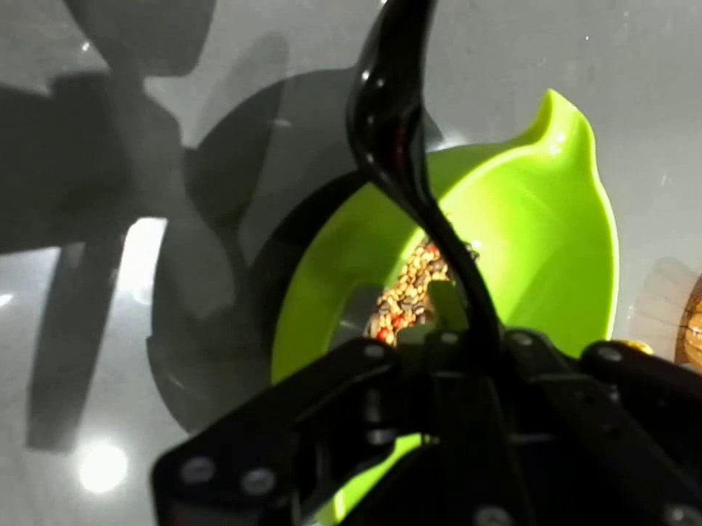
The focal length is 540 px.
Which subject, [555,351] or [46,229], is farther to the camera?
[46,229]

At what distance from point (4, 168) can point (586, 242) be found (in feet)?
0.790

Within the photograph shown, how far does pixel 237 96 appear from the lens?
20.9cm

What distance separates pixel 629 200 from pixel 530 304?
23.5 centimetres

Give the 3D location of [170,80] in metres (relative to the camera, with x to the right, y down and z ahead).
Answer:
(-0.064, -0.065, 0.192)

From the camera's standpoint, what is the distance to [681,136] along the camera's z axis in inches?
19.92

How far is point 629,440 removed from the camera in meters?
0.086

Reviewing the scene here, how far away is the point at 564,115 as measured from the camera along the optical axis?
206 millimetres

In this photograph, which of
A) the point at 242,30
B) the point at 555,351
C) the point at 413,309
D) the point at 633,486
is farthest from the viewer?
the point at 413,309

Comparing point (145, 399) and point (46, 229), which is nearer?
point (46, 229)

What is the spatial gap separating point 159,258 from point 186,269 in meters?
0.012

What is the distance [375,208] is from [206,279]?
0.079 m

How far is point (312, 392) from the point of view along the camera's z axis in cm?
10.5

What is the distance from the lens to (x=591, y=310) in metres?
0.272

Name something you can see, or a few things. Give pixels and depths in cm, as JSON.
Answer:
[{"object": "green bowl", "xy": [551, 240], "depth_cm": 27.4}, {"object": "black spoon", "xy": [393, 109], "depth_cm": 12.3}]

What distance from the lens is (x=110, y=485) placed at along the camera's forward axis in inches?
8.48

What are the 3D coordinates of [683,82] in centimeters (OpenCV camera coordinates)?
(29.8, -16.3, 47.6)

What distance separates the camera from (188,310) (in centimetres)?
21.9
